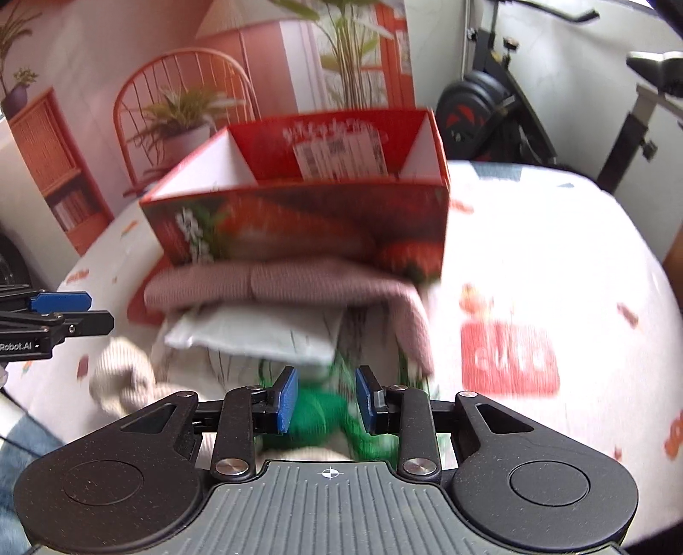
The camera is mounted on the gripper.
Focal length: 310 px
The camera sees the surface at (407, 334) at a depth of 227 millimetres.
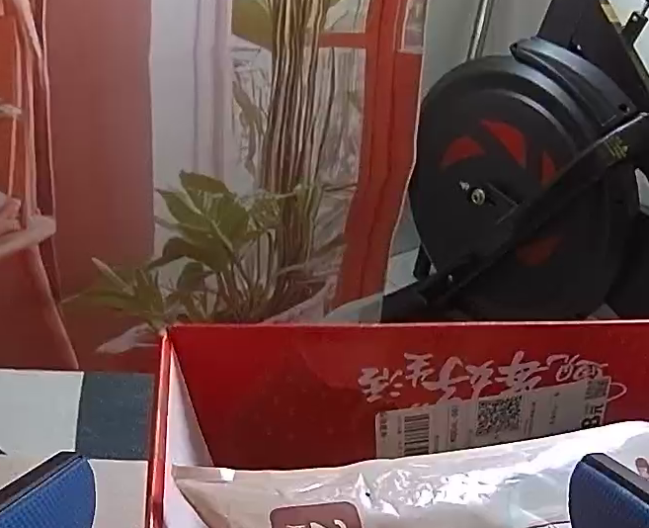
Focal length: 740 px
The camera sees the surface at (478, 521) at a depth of 252 millimetres.
